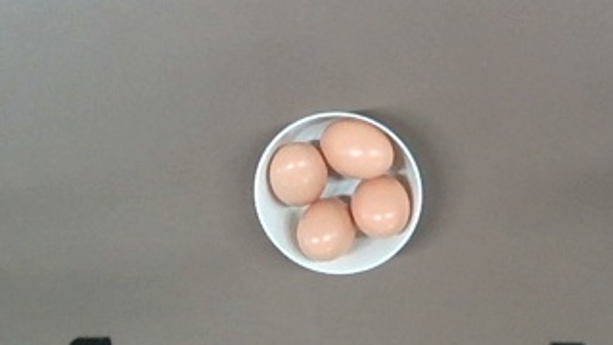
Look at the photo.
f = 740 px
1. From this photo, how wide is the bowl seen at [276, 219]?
Something like 12.1 cm.
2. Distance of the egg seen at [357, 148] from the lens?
Approximately 52.2 cm.
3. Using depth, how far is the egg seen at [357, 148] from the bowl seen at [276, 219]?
My estimate is 8.4 cm.
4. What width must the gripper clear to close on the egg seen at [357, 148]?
Somewhere near 5.2 cm.
